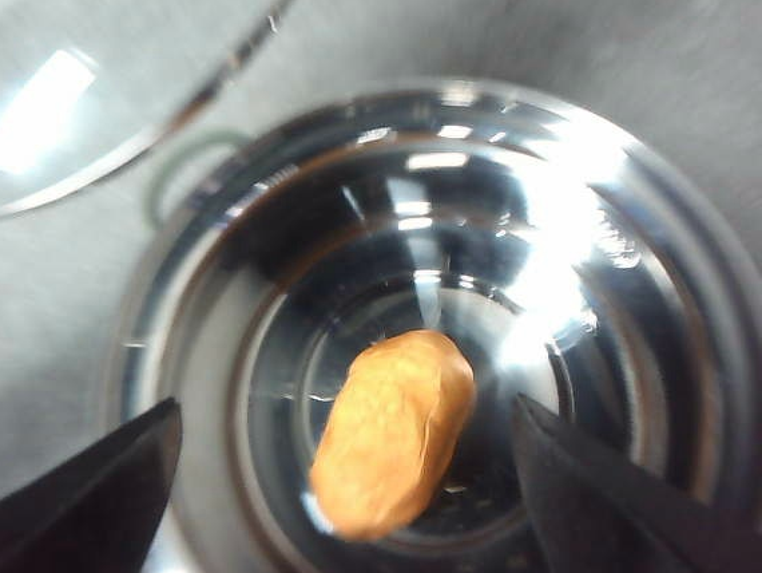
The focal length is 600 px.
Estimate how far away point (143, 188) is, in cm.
43.0
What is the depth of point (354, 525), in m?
0.233
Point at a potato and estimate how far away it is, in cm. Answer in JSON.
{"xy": [404, 403], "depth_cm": 23.7}
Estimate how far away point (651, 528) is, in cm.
7.8
